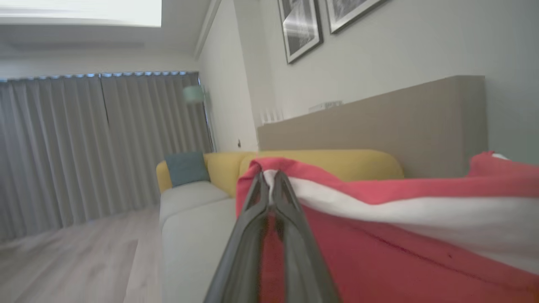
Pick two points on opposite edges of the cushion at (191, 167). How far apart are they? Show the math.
Real size ≈ 43.7 cm
Edge pixels: (169, 171), (204, 165)
Size in pixels = √((204 - 169)² + (171 - 165)²) = 36 px
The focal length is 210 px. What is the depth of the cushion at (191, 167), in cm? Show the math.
Distance = focal length · real size / size in pixels = 210 · 43.7 / 36 = 254.9 cm
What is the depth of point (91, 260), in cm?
166.1
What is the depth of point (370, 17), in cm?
109.4
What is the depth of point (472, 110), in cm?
65.8
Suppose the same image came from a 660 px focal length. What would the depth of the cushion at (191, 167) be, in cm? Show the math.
Distance = focal length · real size / size in pixels = 660 · 43.7 / 36 = 801.2 cm
